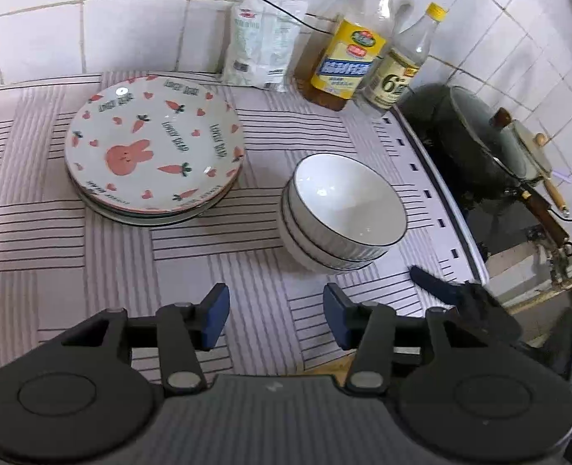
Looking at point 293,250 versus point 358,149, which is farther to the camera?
point 358,149

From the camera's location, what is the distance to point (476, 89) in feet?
2.208

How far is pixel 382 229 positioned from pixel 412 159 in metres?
0.298

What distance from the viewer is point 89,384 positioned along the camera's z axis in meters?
0.053

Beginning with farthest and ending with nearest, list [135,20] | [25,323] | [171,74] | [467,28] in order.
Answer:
[467,28], [171,74], [135,20], [25,323]

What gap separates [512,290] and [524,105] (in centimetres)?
73.8

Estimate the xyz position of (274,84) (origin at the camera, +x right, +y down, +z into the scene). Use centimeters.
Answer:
(-1.6, -23.1, 44.9)

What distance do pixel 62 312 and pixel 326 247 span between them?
249 mm

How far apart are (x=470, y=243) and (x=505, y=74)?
1.890 feet

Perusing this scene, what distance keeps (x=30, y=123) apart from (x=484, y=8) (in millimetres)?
830

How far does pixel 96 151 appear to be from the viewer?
0.285m

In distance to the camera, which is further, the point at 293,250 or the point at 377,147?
the point at 377,147

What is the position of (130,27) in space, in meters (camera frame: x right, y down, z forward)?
(-0.215, -0.284, 0.326)

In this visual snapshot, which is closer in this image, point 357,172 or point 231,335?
point 231,335

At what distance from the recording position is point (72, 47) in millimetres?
307

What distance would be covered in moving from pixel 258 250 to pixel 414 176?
0.331 m

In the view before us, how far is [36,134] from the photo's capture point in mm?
282

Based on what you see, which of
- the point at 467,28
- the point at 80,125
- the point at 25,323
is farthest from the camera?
the point at 467,28

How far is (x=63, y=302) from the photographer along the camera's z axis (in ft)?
0.746

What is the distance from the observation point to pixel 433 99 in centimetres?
67.8

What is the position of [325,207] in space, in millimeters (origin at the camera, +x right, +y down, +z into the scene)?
(40, -26, 316)

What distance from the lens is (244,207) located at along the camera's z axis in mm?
351

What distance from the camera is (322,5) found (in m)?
0.388
